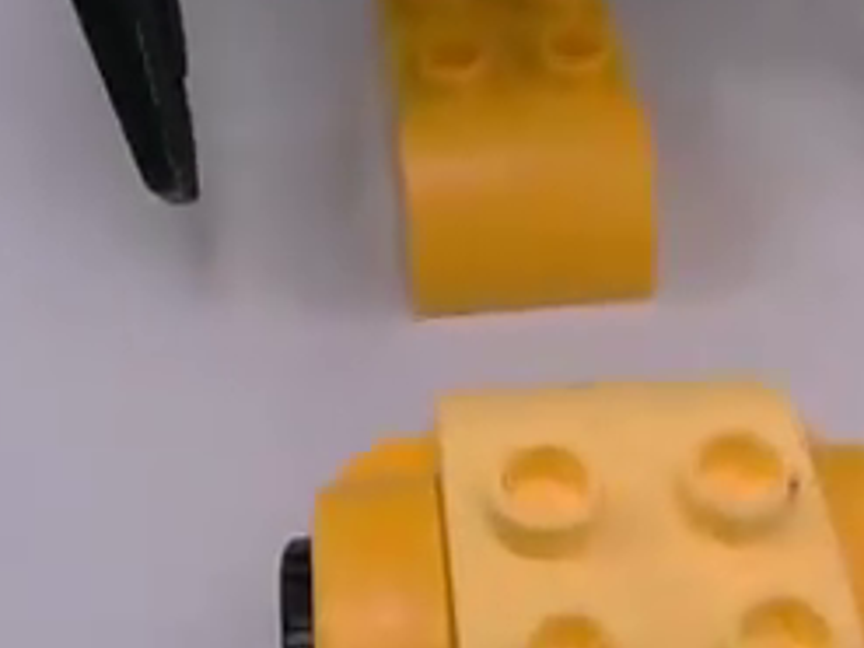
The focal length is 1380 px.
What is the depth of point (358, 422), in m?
0.169
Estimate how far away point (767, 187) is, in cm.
20.0
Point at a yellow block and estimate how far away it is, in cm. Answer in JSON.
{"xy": [526, 159], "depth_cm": 17.3}
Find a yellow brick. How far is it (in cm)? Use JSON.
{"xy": [652, 586], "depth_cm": 11.0}
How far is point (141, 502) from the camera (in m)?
0.160
